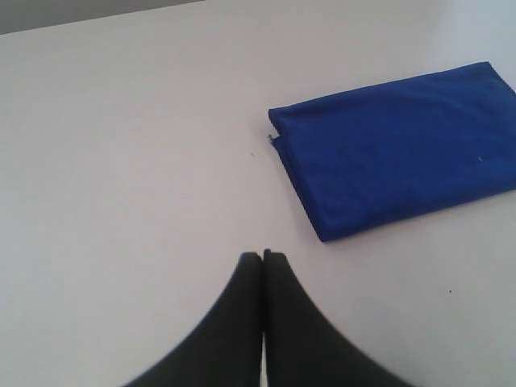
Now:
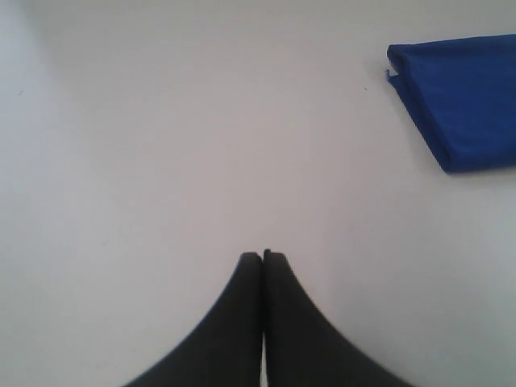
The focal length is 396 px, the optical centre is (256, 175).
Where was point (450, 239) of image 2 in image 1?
[326, 312]
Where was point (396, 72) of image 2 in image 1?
[277, 134]
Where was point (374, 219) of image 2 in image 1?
hidden
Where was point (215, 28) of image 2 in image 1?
[101, 90]
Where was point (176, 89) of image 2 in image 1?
[71, 176]
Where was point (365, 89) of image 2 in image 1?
[252, 154]
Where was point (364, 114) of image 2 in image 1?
[252, 185]
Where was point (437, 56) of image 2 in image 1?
[309, 117]
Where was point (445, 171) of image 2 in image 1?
[321, 240]
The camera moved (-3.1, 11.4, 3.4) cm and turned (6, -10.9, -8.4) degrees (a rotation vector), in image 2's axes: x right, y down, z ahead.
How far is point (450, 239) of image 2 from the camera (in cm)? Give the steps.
Same point in image 1: (326, 312)
Lens distortion: small
With the camera's turn undone = (326, 312) rotated by (-6, 10.9, 8.4) degrees = (386, 384)
Parallax in y = 384 - 239 = 145 px
Pixels from centre = 384 - 175 = 209 px
Depth = (focal length × move down - pixels from centre × move ahead) / parallax = (396 × 11.4 - 209 × 3.4) / 145 = (4514.4 - 710.6) / 145 = 3803.8 / 145 = 26.2 cm
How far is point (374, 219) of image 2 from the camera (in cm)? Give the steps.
Same point in image 1: hidden, so can't triangulate
Depth by eye ≈ 28.2 cm
